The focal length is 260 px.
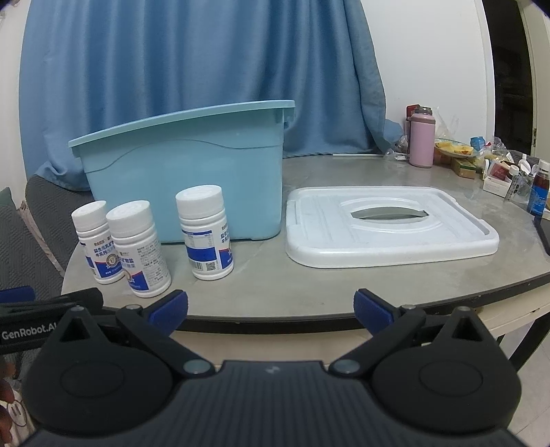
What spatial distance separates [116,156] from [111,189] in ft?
0.161

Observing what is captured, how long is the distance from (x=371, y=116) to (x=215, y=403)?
0.914 m

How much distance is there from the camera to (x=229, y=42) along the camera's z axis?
26.77 inches

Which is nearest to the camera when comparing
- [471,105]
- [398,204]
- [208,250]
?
[208,250]

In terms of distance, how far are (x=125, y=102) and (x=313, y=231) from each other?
91.0 centimetres

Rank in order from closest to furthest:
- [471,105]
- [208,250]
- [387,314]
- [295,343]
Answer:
[387,314] → [295,343] → [208,250] → [471,105]

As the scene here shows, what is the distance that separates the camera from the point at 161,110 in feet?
2.694

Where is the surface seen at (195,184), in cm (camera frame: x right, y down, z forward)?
(-9.7, -5.8, 29.2)

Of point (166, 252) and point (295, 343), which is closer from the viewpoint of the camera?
point (295, 343)

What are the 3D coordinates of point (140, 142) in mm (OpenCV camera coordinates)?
(-161, -107, 259)

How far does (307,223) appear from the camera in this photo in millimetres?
353

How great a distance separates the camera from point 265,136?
0.268m

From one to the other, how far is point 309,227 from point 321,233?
0.94 inches

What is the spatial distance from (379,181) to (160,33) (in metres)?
0.960

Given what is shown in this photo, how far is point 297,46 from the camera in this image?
0.685m

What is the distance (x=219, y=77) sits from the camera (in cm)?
73.1

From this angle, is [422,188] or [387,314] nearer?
[387,314]

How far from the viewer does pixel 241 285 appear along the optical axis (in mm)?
261

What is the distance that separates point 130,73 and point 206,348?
3.277 feet

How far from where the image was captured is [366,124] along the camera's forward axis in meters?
0.810

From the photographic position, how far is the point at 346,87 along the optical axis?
753 millimetres

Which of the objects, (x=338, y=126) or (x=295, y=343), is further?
(x=338, y=126)

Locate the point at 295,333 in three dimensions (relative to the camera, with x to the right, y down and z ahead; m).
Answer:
(0.017, 0.089, 0.214)
